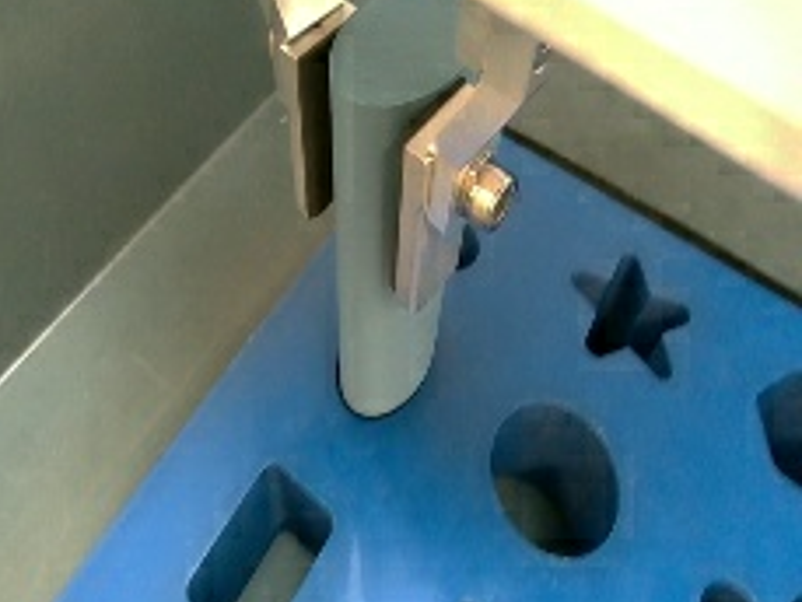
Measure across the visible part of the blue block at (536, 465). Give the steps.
Physical span ≈ 21.1 cm
Edge pixels: (159, 465), (772, 465)
Span in the image = 772 - 159 = 613 px
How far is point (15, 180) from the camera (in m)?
0.245
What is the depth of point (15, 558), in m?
0.223
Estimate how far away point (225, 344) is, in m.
0.269
